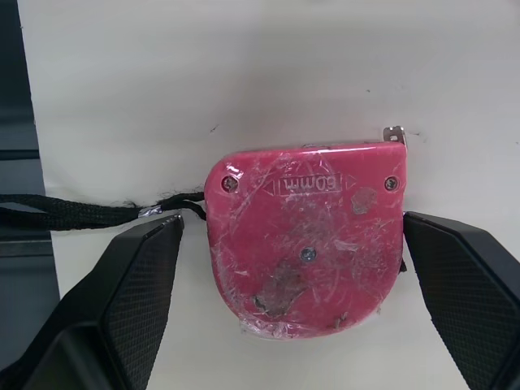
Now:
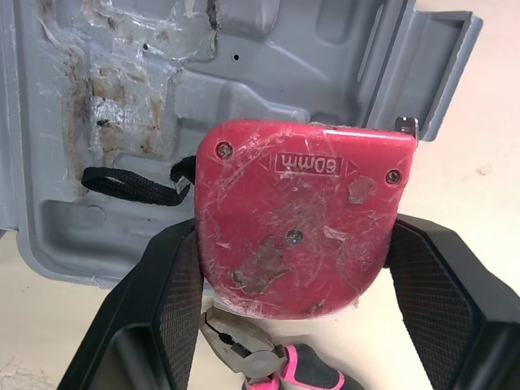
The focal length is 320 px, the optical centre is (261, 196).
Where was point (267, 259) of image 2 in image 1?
moved
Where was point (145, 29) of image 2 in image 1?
out of view
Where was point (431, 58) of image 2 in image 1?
out of view
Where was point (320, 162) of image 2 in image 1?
moved
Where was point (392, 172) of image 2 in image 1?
moved
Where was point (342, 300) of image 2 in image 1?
moved
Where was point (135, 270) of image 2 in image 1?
on the gripper
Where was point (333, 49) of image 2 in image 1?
out of view
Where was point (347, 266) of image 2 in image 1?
moved
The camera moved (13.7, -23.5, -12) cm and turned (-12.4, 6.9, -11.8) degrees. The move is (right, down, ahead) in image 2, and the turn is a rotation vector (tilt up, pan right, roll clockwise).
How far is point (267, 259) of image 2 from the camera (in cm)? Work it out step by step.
Match in image 1: it moved, so can't triangulate
Depth by eye ≈ 9.1 cm
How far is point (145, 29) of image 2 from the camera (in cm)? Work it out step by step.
Match in image 1: out of view, so can't triangulate
Depth by eye ≈ 11.6 cm
